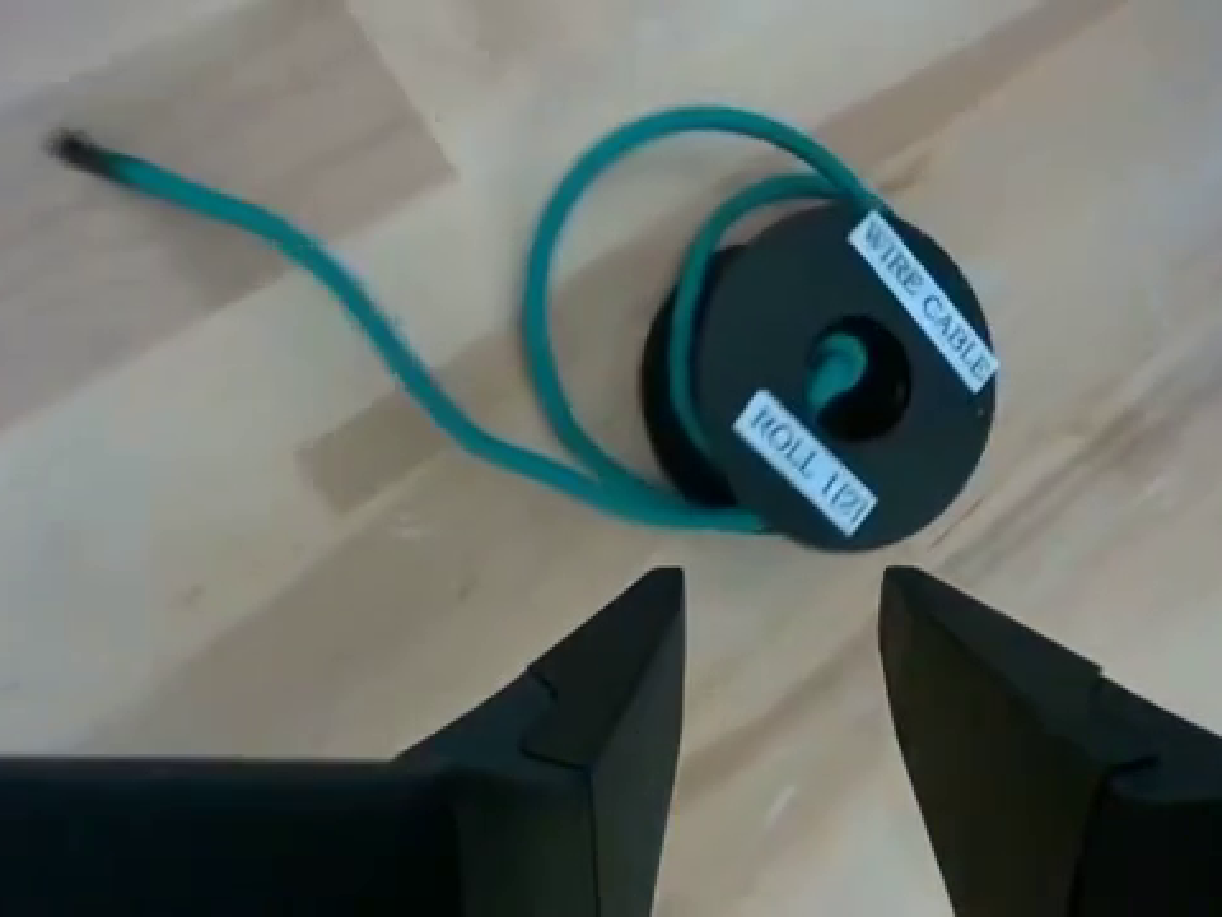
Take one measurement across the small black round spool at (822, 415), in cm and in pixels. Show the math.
Actual size ≈ 6.6 cm
Endpoints: (709, 274), (914, 530)
Apparent size = √((914 - 709)² + (530 - 274)²) = 328 px
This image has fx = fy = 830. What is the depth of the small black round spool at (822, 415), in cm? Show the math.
Distance from the camera = focal length · actual size / apparent size = 830 · 6.6 / 328 = 16.7 cm
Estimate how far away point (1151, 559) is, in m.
0.239
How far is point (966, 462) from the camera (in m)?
0.171
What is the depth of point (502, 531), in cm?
17.1
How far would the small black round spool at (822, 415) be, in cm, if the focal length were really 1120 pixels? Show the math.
Distance from the camera = focal length · actual size / apparent size = 1120 · 6.6 / 328 = 22.5 cm
